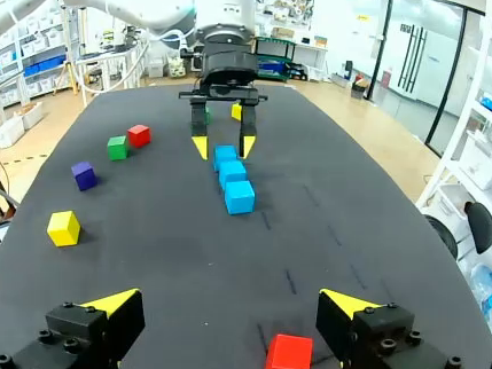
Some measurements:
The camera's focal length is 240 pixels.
Should the photographer's focus distance for the yellow cube at (64, 228) be set nearer or farther compared with that for the green cube at (118, 148)? nearer
Treating the image as a 2D array with row 0 at the bottom, is the green cube at (118, 148) in a lower-numbered row than the red cube at (289, 354)? no
Which way, right or left, is the correct direction to pan the camera to centre the green cube at (118, 148)? left
Once the image is turned upside down by a half-turn rotation, is the green cube at (118, 148) on the left or right of the red cube at (289, 354)? right
If the green cube at (118, 148) and the red cube at (289, 354) were towed in a line straight toward the camera, would the green cube at (118, 148) be in front? no
To get the purple cube at (85, 175) out of the picture by the longest sideways route, do I slide it left or right? right
